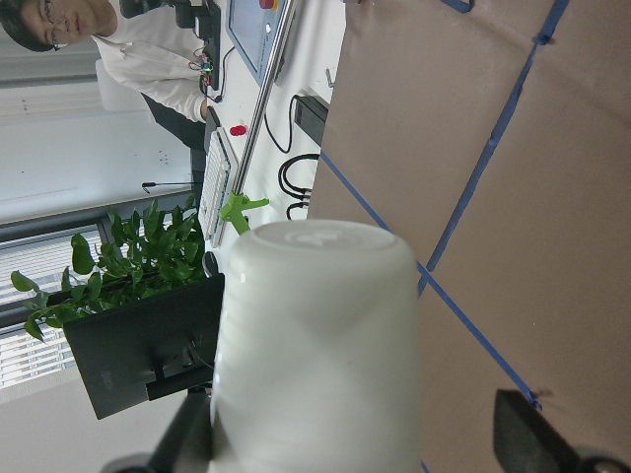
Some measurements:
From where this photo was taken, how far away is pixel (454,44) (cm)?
39.7 centimeters.
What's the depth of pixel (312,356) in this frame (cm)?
12.0 centimeters.
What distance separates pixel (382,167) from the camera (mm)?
523 millimeters.
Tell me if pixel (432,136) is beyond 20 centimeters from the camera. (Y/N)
Y.
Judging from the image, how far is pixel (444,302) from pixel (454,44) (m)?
0.251 meters.
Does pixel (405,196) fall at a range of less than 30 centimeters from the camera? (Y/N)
N.
